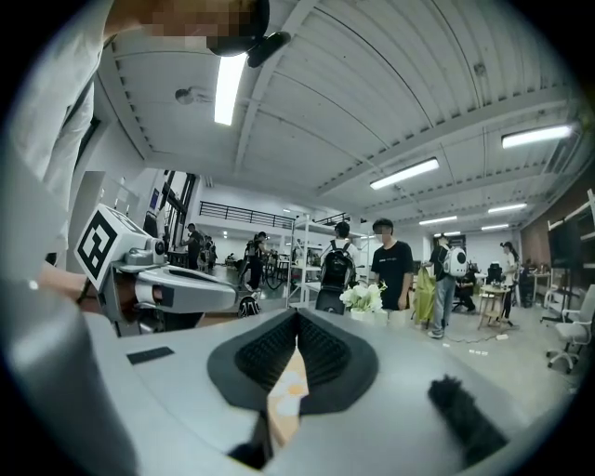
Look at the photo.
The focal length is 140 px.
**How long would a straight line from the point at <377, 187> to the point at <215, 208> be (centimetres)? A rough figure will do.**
616 cm

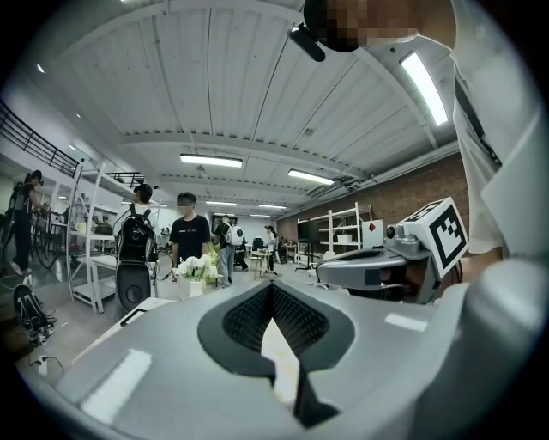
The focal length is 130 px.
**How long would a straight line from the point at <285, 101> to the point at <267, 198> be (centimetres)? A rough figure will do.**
378 cm

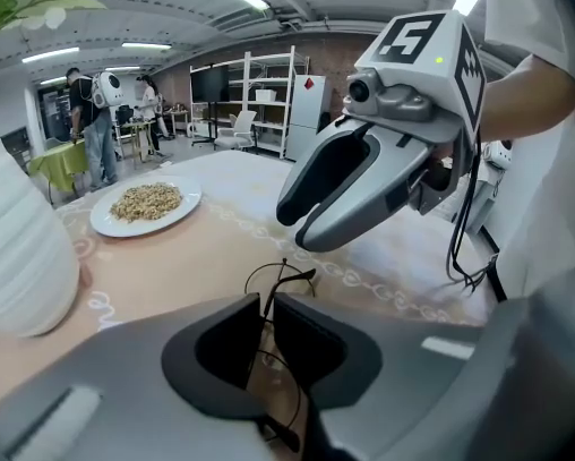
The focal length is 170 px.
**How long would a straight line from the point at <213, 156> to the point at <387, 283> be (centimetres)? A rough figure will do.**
42 cm

